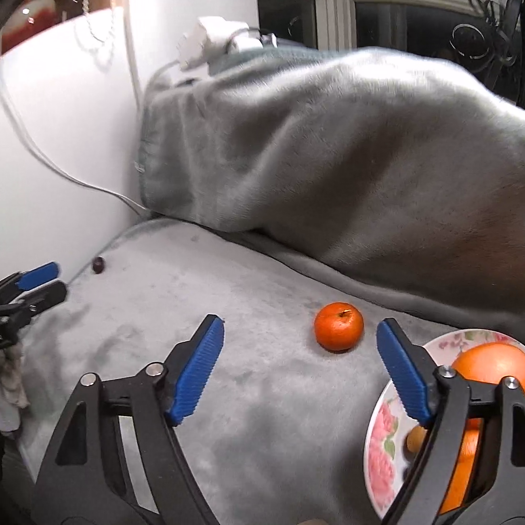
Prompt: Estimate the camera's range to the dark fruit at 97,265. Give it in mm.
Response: Depth: 274mm.

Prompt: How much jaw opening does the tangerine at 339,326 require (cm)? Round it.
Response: I'd say 4cm.

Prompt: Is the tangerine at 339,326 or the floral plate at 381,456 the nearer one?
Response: That would be the floral plate.

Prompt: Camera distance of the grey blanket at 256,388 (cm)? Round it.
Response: About 18cm from the camera.

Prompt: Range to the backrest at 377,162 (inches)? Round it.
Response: Roughly 6in.

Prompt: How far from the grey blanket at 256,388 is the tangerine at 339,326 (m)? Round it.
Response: 0.08m or so.

